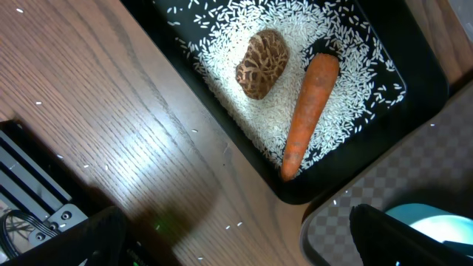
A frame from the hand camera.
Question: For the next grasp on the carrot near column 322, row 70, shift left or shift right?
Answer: The answer is right.

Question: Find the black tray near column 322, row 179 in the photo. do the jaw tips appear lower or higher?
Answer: In the photo, the jaw tips appear lower than the black tray near column 322, row 179.

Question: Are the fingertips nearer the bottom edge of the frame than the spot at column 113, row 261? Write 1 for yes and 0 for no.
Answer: 0.

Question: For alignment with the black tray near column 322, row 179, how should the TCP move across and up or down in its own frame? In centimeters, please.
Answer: Shift 9 cm right and 9 cm down.

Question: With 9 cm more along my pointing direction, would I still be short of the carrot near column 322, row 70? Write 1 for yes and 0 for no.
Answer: 1

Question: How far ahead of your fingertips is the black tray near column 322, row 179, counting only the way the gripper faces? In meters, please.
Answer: 0.14 m ahead.

